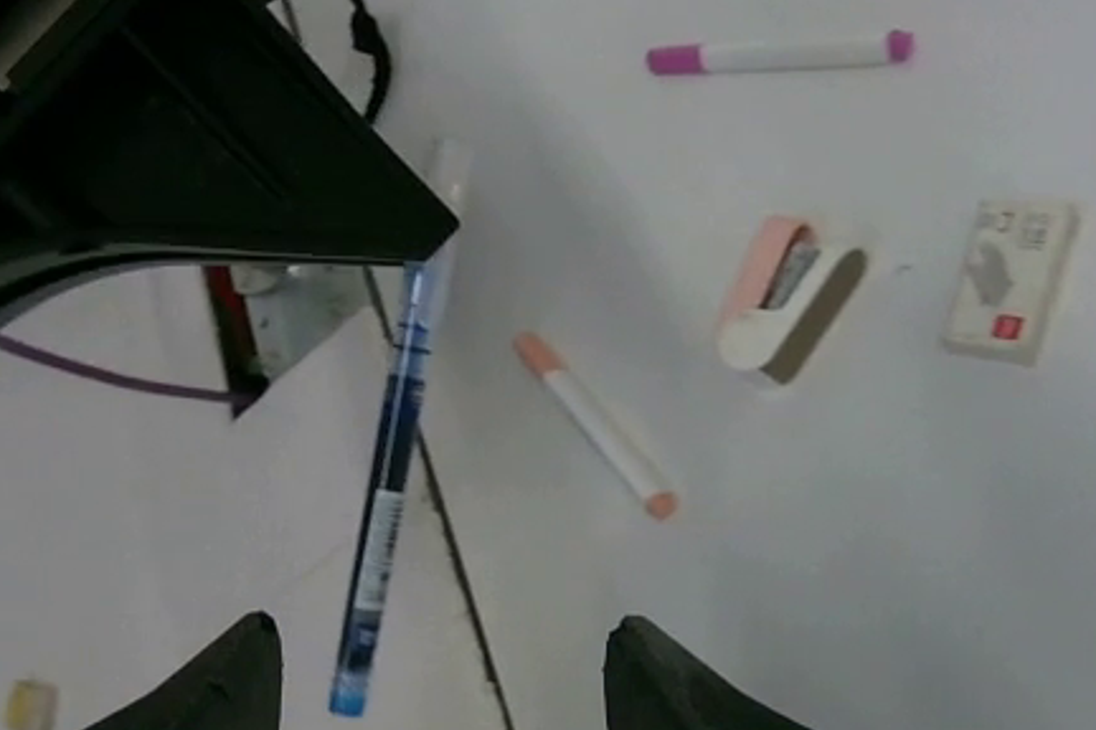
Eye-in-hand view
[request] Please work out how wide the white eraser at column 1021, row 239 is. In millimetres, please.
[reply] about 31 mm
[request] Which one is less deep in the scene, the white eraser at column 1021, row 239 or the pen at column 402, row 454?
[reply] the pen
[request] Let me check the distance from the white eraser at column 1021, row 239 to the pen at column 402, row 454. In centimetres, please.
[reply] about 25.0 cm
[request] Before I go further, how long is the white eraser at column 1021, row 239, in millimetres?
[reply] about 56 mm
